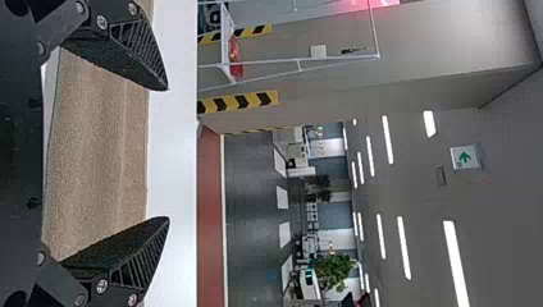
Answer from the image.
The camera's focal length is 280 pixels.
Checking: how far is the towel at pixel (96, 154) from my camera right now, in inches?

It's 13.3in away.

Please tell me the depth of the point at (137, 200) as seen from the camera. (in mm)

392mm from the camera.

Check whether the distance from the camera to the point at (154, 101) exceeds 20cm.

Yes.

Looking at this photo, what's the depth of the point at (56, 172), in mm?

Estimated at 290mm.

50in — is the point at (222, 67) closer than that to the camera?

No.

